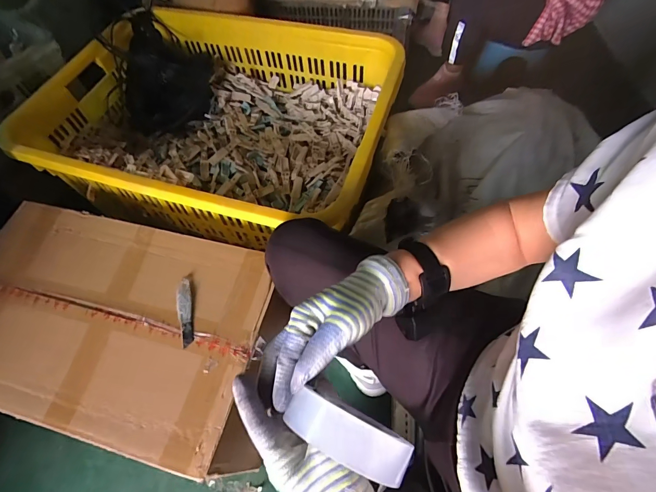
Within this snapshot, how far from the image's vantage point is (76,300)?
24.96 inches

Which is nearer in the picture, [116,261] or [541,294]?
[541,294]

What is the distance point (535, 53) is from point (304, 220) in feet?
3.671

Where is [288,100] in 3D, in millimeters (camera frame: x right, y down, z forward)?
(-117, -428, 1046)

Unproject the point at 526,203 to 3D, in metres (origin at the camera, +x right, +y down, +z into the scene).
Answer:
(0.209, -0.045, 0.373)

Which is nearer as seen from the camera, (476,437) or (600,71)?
(476,437)

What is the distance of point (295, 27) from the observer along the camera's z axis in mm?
925

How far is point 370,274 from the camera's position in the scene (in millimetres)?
356

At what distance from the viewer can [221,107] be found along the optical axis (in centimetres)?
102.6

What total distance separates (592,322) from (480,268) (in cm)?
15.1

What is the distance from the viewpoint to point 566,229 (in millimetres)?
318

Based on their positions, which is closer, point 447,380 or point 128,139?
point 447,380

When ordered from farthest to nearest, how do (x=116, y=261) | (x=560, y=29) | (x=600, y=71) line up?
(x=600, y=71) → (x=560, y=29) → (x=116, y=261)

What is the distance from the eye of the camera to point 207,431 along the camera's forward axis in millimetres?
508

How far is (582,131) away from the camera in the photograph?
0.887 metres

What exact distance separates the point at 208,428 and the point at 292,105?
0.813 meters

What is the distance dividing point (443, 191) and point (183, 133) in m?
0.713

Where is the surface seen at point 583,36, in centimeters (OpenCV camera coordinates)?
(81.2, -66.5, 113.1)

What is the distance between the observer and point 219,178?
92.6 cm

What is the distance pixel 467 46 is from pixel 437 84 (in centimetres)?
16.9

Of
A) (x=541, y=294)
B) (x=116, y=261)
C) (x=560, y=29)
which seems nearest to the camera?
(x=541, y=294)

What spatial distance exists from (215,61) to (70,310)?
2.637ft

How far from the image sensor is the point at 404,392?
0.529 m
